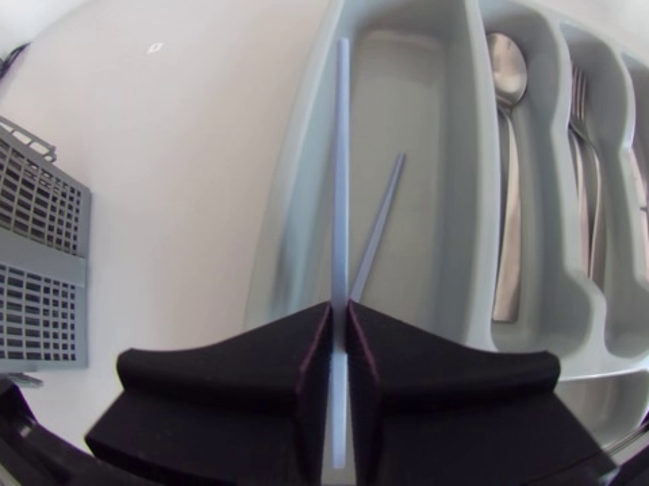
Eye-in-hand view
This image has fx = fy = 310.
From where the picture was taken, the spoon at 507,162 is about 16.1 cm away.
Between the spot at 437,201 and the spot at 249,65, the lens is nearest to the spot at 437,201.
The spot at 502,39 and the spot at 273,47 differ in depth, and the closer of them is the spot at 502,39.
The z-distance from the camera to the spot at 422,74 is 18.4 cm.
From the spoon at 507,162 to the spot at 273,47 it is 19.7 cm.
